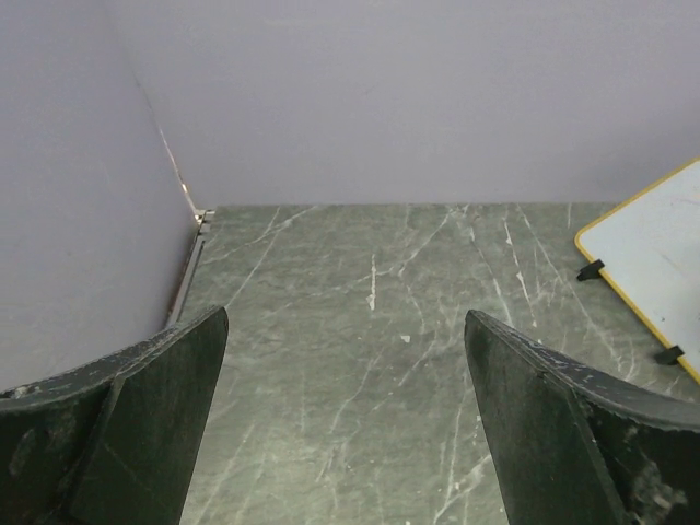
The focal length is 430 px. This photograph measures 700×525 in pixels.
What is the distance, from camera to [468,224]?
0.716 metres

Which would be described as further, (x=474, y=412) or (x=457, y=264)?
(x=457, y=264)

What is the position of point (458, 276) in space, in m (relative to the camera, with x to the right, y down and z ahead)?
(0.166, 0.016, 0.649)

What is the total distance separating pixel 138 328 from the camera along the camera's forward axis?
57.3 centimetres

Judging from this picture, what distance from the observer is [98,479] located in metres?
0.077

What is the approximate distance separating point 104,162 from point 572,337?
63.7 cm

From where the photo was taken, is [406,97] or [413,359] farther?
[406,97]

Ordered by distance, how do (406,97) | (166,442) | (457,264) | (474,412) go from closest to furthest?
(166,442)
(474,412)
(406,97)
(457,264)

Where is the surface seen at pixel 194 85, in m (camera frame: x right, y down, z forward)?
(-0.218, -0.253, 0.599)

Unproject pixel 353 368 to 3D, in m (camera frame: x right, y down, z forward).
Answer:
(0.006, 0.134, 0.558)

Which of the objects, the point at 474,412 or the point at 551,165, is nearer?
the point at 474,412

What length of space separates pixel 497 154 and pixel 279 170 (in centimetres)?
35.1

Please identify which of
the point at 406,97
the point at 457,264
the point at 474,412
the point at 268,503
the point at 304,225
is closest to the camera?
the point at 268,503

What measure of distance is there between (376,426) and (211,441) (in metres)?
0.196

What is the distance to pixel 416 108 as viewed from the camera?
2.030 feet

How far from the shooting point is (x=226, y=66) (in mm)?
576

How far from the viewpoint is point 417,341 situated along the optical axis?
579 millimetres

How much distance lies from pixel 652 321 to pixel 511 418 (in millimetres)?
574

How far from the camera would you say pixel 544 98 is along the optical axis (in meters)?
0.600

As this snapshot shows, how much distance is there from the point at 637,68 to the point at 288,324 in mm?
583

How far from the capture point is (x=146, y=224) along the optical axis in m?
0.600

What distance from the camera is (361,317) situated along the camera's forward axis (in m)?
0.606

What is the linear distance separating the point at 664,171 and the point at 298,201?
60.9cm
